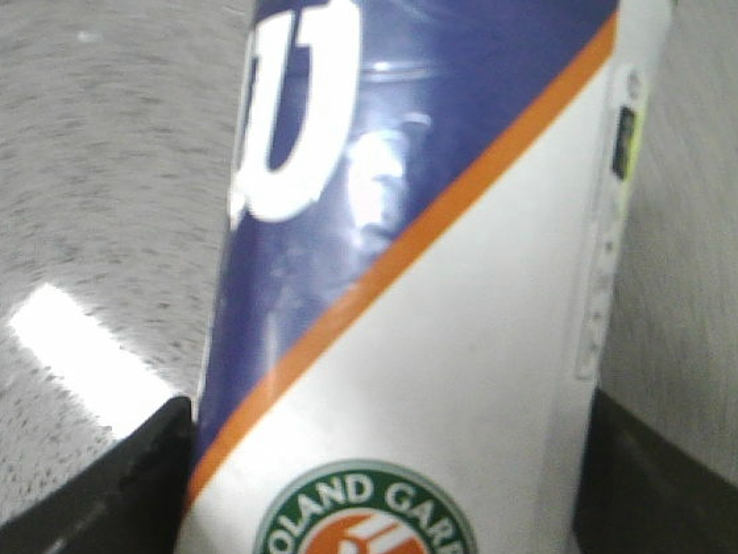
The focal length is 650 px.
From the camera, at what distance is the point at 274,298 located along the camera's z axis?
0.289ft

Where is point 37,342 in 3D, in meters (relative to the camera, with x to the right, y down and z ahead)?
(-0.128, 0.025, 0.252)

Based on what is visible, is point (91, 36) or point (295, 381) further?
point (91, 36)

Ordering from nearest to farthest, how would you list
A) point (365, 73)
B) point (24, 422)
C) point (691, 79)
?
1. point (365, 73)
2. point (24, 422)
3. point (691, 79)

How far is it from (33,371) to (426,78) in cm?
22.4

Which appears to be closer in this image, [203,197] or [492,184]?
[492,184]

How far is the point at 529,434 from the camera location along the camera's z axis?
0.095 meters

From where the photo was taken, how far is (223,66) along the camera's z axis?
27.0 centimetres

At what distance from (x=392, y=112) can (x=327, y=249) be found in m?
0.020

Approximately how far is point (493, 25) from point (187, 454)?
0.079 metres

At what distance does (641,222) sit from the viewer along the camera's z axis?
0.260 metres

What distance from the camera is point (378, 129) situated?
0.271ft

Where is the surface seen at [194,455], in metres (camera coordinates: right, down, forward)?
(-0.026, 0.027, 0.098)

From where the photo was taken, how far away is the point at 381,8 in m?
0.082

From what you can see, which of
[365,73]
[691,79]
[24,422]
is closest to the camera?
[365,73]

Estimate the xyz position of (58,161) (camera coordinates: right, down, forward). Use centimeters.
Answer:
(-12.6, -4.7, 26.3)

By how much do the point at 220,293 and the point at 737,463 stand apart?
0.230 meters

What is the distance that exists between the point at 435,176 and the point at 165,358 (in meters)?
0.193

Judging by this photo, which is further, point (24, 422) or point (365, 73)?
point (24, 422)

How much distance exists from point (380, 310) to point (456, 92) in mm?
30

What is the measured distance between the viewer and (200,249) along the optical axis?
0.846ft

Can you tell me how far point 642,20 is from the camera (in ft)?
0.300

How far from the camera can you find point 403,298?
0.086 metres
